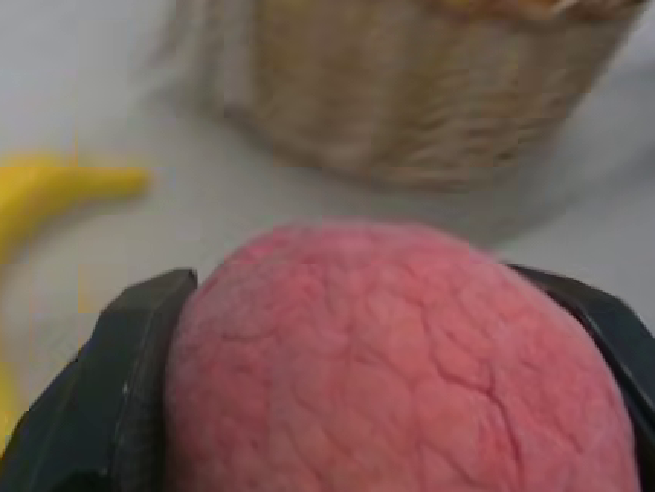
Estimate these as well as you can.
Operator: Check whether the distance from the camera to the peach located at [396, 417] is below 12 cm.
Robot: yes
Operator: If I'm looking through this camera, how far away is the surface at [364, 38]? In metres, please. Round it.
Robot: approx. 0.23 m
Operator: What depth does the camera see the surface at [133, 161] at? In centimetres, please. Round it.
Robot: approx. 25 cm
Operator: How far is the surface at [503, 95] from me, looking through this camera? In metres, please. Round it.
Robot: approx. 0.23 m
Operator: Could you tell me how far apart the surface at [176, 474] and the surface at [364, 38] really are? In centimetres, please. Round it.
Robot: approx. 20 cm
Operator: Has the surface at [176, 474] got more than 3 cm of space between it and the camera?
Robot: yes
